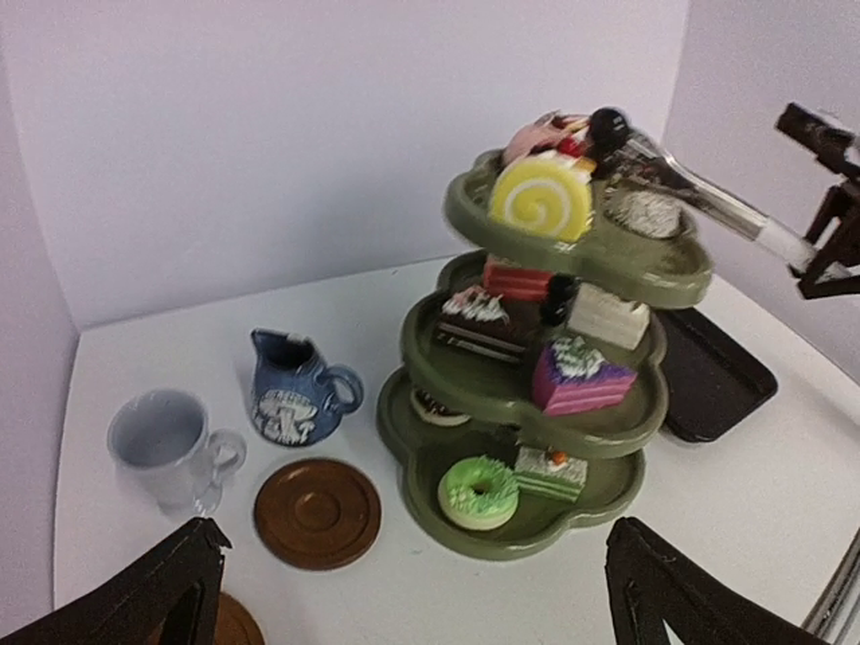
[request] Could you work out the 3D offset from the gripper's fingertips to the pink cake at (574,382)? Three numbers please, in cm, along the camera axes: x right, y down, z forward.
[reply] (10.4, -0.8, 19.6)
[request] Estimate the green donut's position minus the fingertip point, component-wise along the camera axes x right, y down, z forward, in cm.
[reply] (5.4, 9.9, 27.9)
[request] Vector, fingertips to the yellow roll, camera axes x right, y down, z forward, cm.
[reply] (7.0, -12.0, 14.9)
